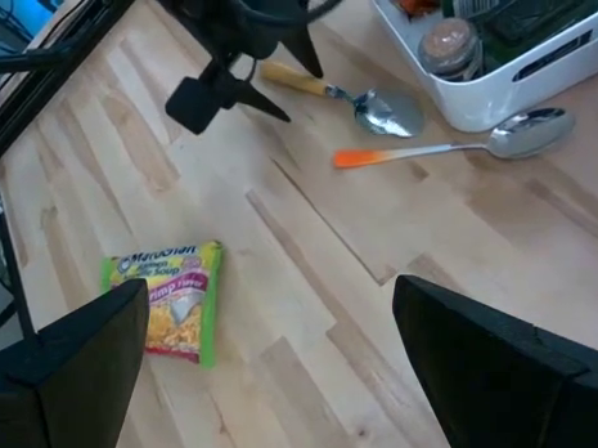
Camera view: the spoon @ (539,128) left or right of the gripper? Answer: Right.
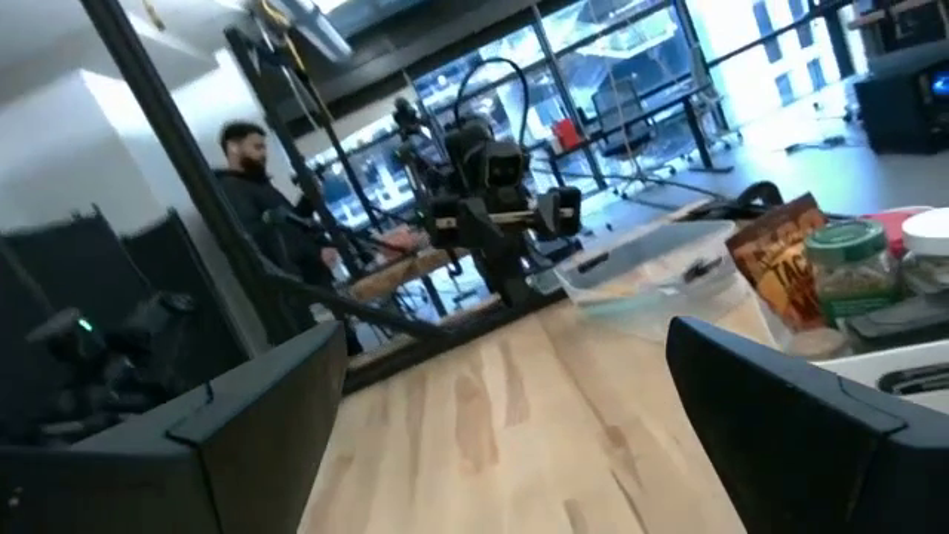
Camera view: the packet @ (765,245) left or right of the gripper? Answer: Right.
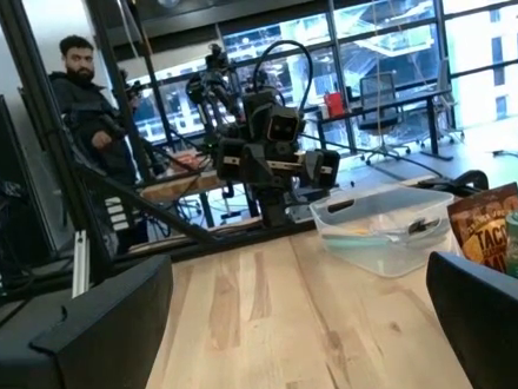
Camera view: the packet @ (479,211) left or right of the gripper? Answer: Right.
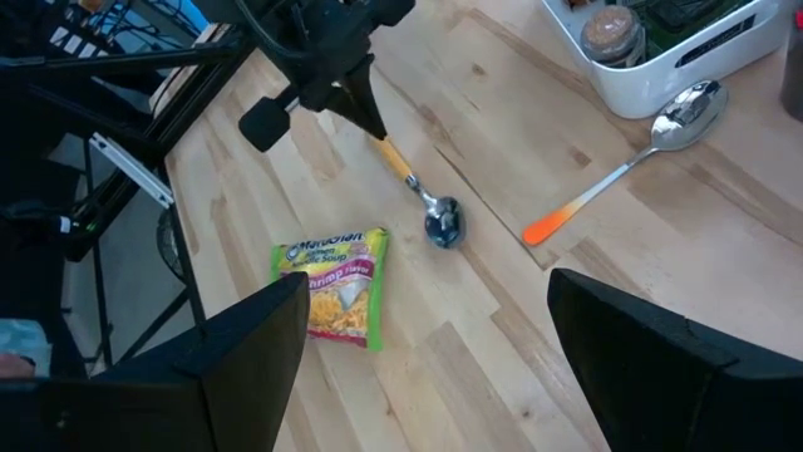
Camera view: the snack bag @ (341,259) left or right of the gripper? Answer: Left.
